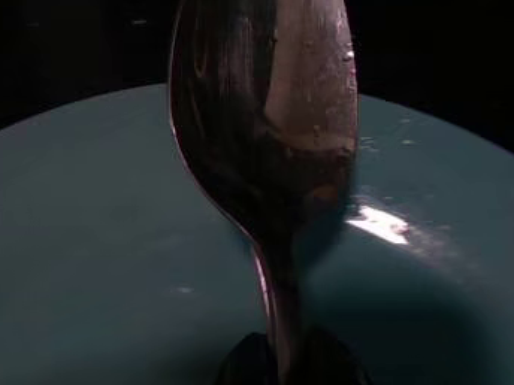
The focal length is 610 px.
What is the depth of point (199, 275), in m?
0.133
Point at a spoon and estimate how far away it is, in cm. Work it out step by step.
Position in the image: (263, 90)
Edges: (180, 146), (354, 146)
Size in the image = 354 - 180 = 174 px
Real size ≈ 3.3 cm
Depth = focal length · real size / size in the image = 610 · 3.3 / 174 = 11.6 cm
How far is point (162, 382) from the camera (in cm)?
13.1
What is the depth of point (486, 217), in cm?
13.8
